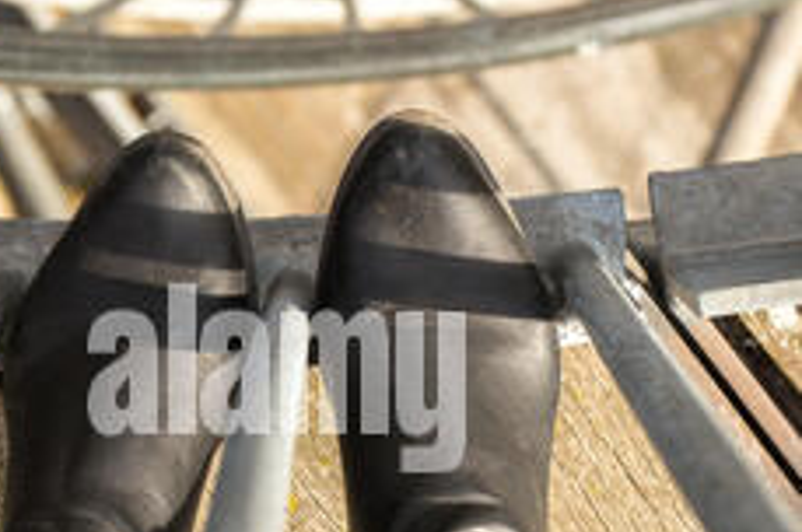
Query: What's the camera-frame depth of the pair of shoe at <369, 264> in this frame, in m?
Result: That's 0.973 metres.
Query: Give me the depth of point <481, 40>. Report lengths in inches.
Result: Close to 46.5 inches.
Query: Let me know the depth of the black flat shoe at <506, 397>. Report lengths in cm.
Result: It's roughly 94.4 centimetres from the lens.
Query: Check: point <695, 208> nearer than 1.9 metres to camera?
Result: Yes.
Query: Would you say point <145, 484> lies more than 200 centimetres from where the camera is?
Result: No.
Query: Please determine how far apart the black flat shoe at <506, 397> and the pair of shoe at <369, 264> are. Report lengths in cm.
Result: I'd say 9.1 centimetres.
